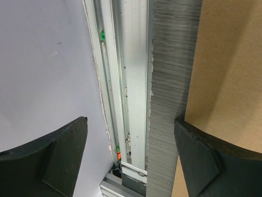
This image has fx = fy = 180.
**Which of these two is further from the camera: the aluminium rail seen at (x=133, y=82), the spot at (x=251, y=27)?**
That's the aluminium rail seen at (x=133, y=82).

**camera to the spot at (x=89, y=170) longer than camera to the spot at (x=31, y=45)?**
Yes

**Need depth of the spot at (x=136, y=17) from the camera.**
About 126 mm from the camera.

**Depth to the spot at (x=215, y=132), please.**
133 mm, roughly.

